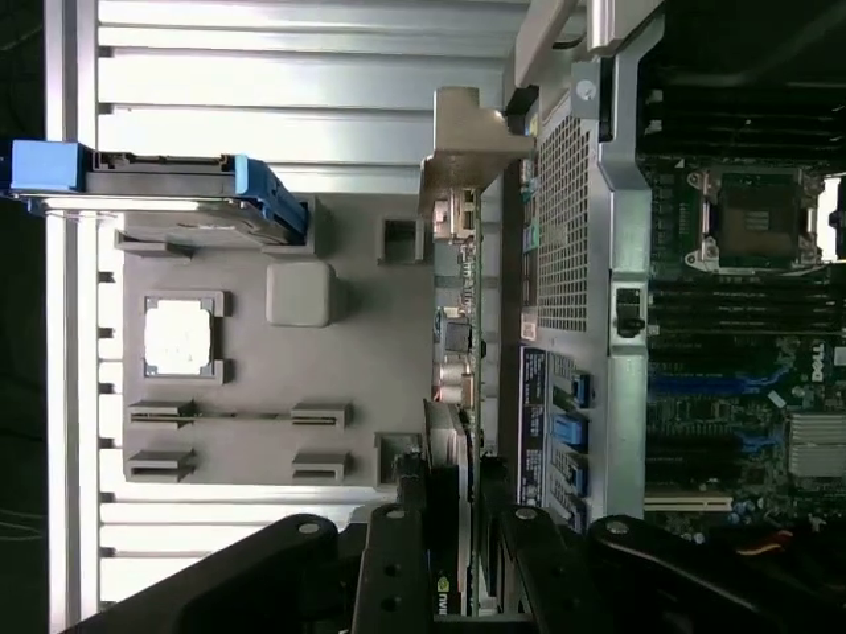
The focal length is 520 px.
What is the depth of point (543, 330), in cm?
30.6
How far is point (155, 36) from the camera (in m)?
0.36
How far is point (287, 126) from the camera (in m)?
0.37
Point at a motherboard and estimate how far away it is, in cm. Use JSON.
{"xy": [747, 342], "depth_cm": 36.2}
